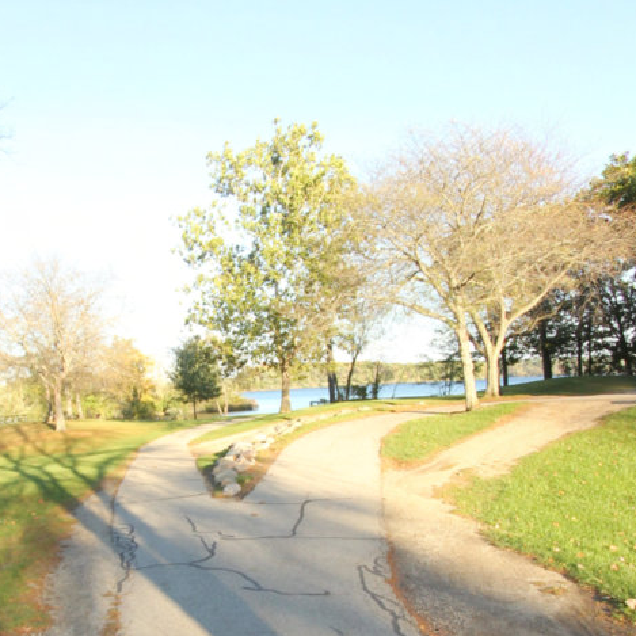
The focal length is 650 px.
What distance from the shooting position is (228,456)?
15.6 m

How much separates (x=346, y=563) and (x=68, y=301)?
25.4 m

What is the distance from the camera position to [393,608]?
6324 millimetres

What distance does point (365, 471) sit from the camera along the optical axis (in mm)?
14345

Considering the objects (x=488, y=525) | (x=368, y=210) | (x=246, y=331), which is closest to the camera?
(x=488, y=525)

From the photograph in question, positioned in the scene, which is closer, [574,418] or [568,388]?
[574,418]

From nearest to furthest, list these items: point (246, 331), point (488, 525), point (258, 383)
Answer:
point (488, 525) → point (246, 331) → point (258, 383)

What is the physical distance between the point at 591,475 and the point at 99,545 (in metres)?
8.80

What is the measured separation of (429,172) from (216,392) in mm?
27284

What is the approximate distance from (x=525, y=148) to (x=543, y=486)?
17.0 m

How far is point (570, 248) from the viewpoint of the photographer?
2677 centimetres

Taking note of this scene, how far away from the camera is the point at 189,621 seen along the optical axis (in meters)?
5.87

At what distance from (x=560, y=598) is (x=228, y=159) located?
108ft

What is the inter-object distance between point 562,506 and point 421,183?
1616 cm

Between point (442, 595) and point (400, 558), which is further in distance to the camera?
point (400, 558)

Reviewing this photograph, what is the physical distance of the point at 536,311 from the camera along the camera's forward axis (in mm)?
42792

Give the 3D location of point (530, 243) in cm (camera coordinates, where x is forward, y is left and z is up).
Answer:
(2452, -690, 214)

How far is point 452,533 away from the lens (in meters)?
9.36

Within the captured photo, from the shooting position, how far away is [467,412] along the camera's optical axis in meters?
23.8

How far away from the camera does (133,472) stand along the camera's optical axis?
1590 cm

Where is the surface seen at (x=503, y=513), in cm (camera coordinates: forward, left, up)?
(1024, -282, -309)

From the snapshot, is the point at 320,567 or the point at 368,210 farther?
the point at 368,210

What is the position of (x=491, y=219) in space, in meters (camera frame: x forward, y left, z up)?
(25.11, -5.72, 3.05)
